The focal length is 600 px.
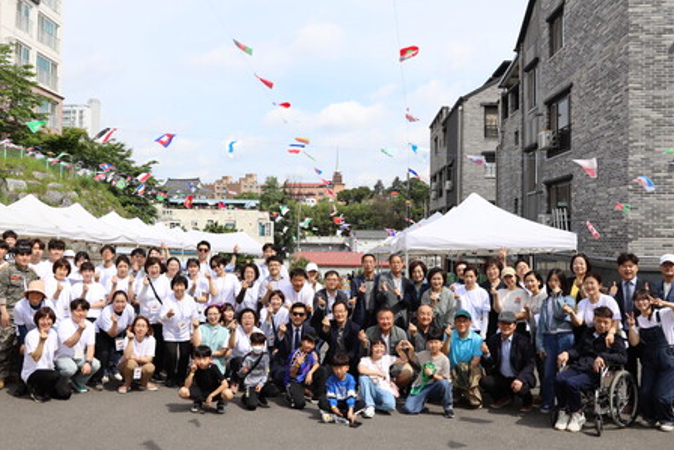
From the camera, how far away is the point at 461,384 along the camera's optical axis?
7.49 metres

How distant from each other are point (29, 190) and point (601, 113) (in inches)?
834

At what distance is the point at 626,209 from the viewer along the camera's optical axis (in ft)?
47.2

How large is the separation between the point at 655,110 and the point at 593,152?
87.2 inches

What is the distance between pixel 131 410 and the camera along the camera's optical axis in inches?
266

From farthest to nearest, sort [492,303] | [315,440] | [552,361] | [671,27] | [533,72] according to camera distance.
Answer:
[533,72]
[671,27]
[492,303]
[552,361]
[315,440]

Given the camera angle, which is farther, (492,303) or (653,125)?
(653,125)

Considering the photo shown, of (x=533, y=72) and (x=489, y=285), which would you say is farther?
(x=533, y=72)

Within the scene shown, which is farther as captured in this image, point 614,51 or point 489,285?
point 614,51

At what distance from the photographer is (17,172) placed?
24.4 m

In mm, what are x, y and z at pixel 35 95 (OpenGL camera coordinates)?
(-14686, 6293, -28377)

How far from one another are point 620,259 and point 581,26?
476 inches

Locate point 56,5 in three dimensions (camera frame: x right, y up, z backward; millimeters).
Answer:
(-17927, 14021, -37291)

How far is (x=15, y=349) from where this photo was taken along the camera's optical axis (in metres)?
7.67

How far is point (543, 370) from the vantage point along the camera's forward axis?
7252mm

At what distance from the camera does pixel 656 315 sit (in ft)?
21.8

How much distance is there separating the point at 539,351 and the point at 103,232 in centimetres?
1389

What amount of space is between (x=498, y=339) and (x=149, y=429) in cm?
426

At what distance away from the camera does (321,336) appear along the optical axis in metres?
8.34

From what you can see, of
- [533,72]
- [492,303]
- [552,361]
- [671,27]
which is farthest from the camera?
[533,72]

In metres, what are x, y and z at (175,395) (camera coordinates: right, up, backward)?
(-2.10, -2.21, -7.66)

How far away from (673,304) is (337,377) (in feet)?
12.3

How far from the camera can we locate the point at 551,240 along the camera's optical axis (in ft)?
38.9
